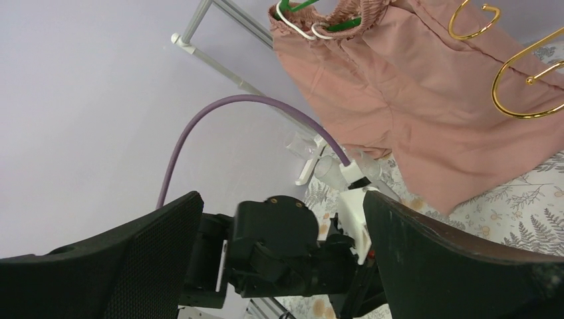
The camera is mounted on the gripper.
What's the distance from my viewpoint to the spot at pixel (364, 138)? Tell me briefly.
Seen from the camera, the spot at pixel (364, 138) lies at a depth of 27.7 in.
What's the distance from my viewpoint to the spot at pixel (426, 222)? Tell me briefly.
Seen from the camera, the spot at pixel (426, 222) lies at a depth of 3.8 in.
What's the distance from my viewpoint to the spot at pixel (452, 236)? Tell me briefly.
Seen from the camera, the spot at pixel (452, 236) lies at a depth of 3.4 in.
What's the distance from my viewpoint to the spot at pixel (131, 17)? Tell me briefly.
Seen from the camera, the spot at pixel (131, 17) lies at a depth of 29.4 in.
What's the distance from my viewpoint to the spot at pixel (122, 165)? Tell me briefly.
Seen from the camera, the spot at pixel (122, 165) lies at a depth of 29.3 in.
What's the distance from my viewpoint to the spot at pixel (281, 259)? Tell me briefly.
Seen from the camera, the spot at pixel (281, 259) lies at a depth of 8.8 in.
